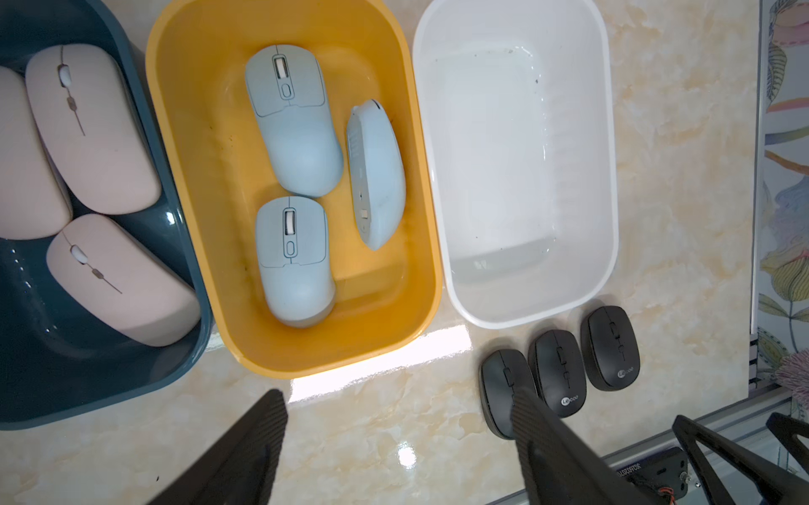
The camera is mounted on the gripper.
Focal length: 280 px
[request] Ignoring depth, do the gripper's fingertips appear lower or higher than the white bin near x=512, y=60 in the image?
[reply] The gripper's fingertips are lower in the image.
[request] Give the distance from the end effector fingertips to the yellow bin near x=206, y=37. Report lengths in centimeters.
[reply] I estimate 24.6 centimetres.
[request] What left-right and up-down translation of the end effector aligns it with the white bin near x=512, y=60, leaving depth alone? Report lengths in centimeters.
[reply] Move the gripper 10.8 centimetres to the right and 11.5 centimetres up.
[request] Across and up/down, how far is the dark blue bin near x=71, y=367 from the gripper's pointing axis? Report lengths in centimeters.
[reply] To center the dark blue bin near x=71, y=367 on the tool axis, the gripper moves 25.8 centimetres to the left and 9.1 centimetres down.
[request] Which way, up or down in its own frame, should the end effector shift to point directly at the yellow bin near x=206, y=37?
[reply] In the gripper's frame, pointing straight at the yellow bin near x=206, y=37 requires the gripper to move up.
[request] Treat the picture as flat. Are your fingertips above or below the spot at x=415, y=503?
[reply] The fingertips appear above the spot at x=415, y=503 in the picture.
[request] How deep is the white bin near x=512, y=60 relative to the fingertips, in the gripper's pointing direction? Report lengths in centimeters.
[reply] Estimated 25.9 centimetres.
